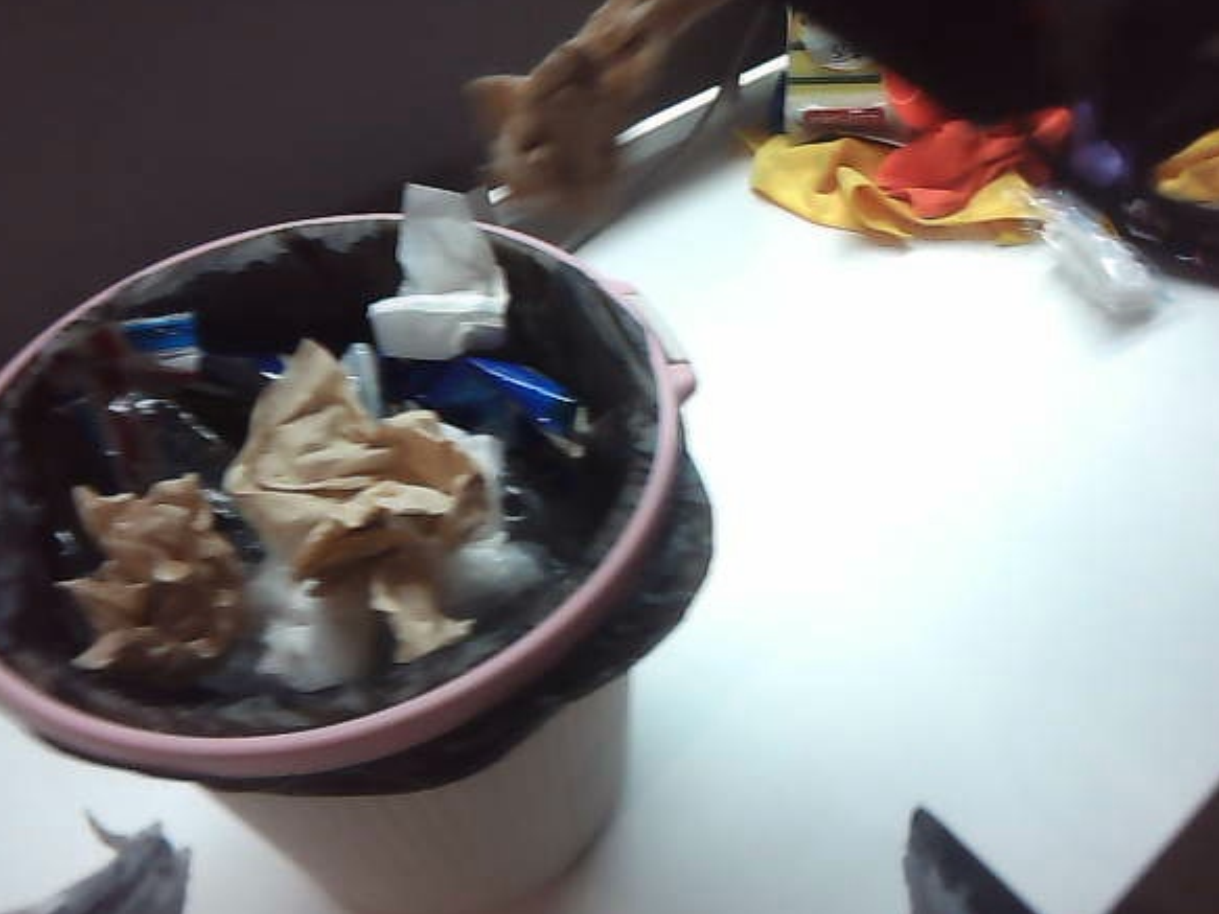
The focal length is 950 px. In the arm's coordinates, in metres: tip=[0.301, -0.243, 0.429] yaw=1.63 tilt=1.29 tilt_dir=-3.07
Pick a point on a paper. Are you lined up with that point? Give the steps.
Paper: at (162, 605)
Going straight down, the gripper lands: below the image
Gap right in the image ≈ -0.136 m
Gap up in the image ≈ 0.130 m
Image right, in the arm's axes = (cos(yaw), sin(yaw)) = (cos(1.63), sin(1.63)) = (-0.059, 0.998)
Image up, in the arm's axes = (-sin(yaw), cos(yaw)) = (-0.998, -0.059)
Move = gap right × image right + gap up × image up = -0.136 × (-0.059, 0.998) + 0.130 × (-0.998, -0.059) = (-0.122, -0.143) m
New position = tip + move = (0.301, -0.243) + (-0.122, -0.143) = (0.179, -0.386) m
Distance to move = √((-0.122)² + (-0.143)²) = 0.188 m
Lined up (within 0.02 m)? 0.188 ≥ 0.02, so no
